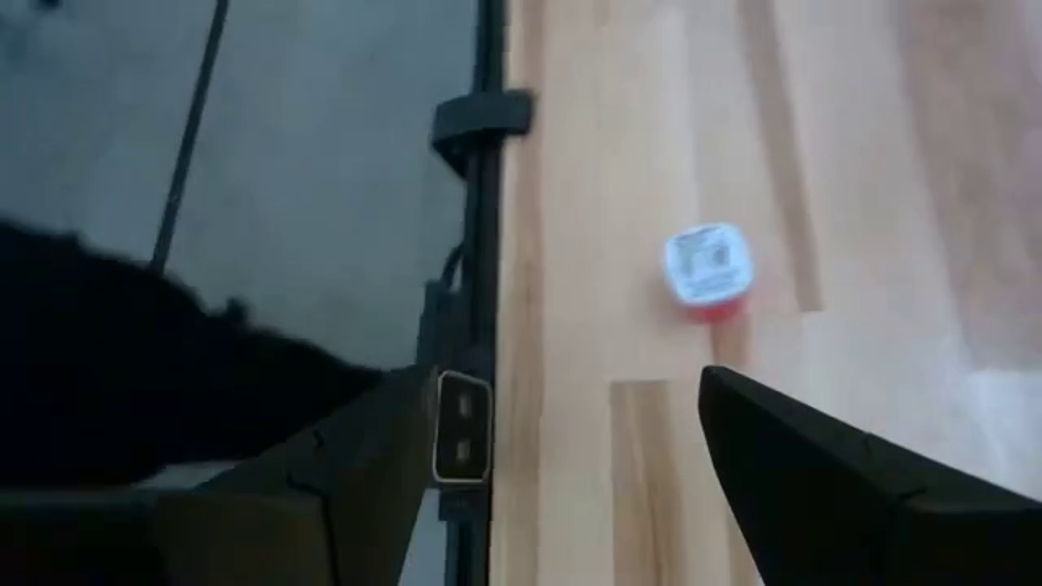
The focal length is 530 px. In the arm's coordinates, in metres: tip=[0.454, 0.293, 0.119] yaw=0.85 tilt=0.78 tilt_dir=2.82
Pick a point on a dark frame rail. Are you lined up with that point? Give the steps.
Dark frame rail: pixel (482, 244)
Where the gripper would land if it went straight down: (657, 438)
Offset right in the picture ≈ -0.083 m
Offset up in the picture ≈ 0.102 m
Picture right, in the arm's axes = (cos(yaw), sin(yaw)) = (cos(0.85), sin(0.85)) = (0.660, 0.751)
Picture up, in the arm's axes = (-sin(yaw), cos(yaw)) = (-0.751, 0.660)
Move = offset right * picture right + offset up * picture up = -0.083 * (0.660, 0.751) + 0.102 * (-0.751, 0.660) = (-0.131, 0.005) m
Target = tip + move = (0.454, 0.293) + (-0.131, 0.005) = (0.323, 0.298) m
Distance to move = sqrt((-0.131)^2 + 0.005^2) = 0.131 m
Lined up (within 0.02 m)? 0.131 >= 0.02, so no
